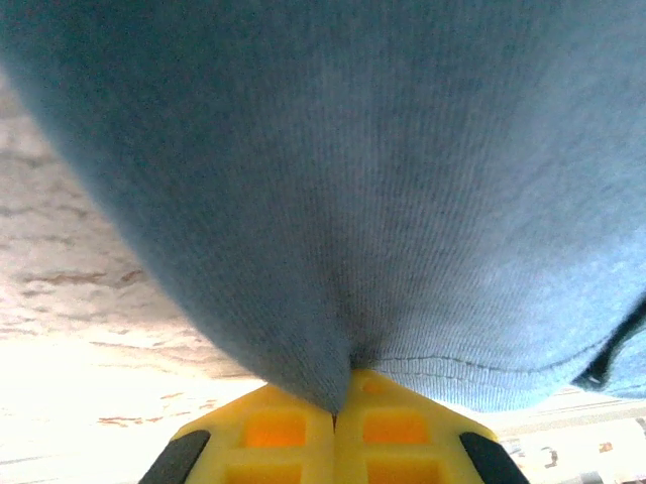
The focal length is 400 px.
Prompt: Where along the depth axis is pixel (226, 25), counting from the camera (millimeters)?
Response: Looks like 39 millimeters.

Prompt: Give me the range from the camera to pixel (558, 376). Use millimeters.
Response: I'd say 100 millimeters.

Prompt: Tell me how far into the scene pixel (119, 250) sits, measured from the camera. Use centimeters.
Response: It's 5.2 centimeters away.

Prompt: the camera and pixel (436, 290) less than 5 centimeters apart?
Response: No.

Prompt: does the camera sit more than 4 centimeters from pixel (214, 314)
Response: Yes.

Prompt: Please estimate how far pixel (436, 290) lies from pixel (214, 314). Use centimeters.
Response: Roughly 3.9 centimeters.

